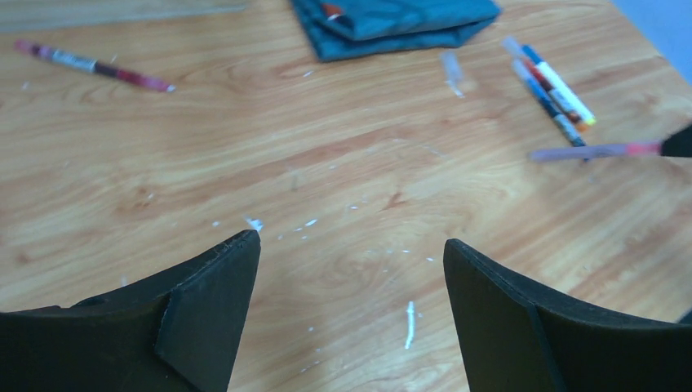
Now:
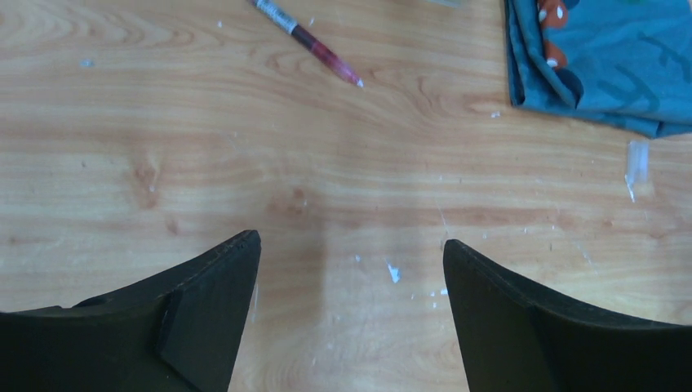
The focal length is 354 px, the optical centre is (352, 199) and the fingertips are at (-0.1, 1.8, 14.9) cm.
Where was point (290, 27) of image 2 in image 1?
[89, 66]
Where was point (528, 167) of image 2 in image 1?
[354, 102]
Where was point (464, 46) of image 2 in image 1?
[261, 33]
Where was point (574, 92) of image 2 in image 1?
[350, 28]
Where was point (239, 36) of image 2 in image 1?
[48, 89]
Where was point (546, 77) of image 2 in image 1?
[330, 28]
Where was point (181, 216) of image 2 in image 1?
[28, 245]
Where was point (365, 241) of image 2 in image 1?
[218, 207]
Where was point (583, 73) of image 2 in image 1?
[353, 11]
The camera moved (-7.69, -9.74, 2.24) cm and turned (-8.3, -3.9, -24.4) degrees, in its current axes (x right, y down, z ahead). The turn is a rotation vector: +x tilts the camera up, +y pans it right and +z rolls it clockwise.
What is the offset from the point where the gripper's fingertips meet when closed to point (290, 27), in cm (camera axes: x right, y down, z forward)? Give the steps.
In image 1: (89, 66)
Lens distortion: small
With the camera's turn undone = (89, 66) rotated by (8.3, 3.9, 24.4) degrees = (194, -87)
Disparity in y = -87 - 27 = -114 px
Pixels from centre = -87 - 199 = -286 px
Depth = (focal length * move down - pixels from centre * move ahead) / disparity = (354 * (-9.74) - (-286) * 2.24) / (-114) = (-3447.96 - (-640.64)) / (-114) = -2807.32 / (-114) = 24.6 cm
Right of the camera ~ -4.4 cm
Down from the camera ~ -12.1 cm
From the fingertips = (right, down, depth) - fingertips = (-4.4, -12.1, 24.6) - (-0.1, 1.8, 14.9) = (-4.3, -13.9, 9.7) cm
Between the fingers? no
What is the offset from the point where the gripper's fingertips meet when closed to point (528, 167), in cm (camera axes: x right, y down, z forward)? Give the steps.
In image 1: (354, 102)
Lens distortion: small
With the camera's turn undone = (354, 102) rotated by (8.3, 3.9, 24.4) degrees = (432, 60)
Disparity in y = 60 - 167 = -107 px
Pixels from centre = 60 - 199 = -139 px
Depth = (focal length * move down - pixels from centre * move ahead) / disparity = (354 * (-9.74) - (-139) * 2.24) / (-107) = (-3447.96 - (-311.36)) / (-107) = -3136.6 / (-107) = 29.3 cm
Right of the camera = (x - centre x) * depth / focal length = (528 - 352) * 29.3 / 354 = 14.6 cm
Down from the camera = (y - centre y) * depth / focal length = (167 - 199) * 29.3 / 354 = -2.6 cm
From the fingertips = (right, down, depth) - fingertips = (14.6, -2.6, 29.3) - (-0.1, 1.8, 14.9) = (14.7, -4.4, 14.4) cm
Between the fingers? no
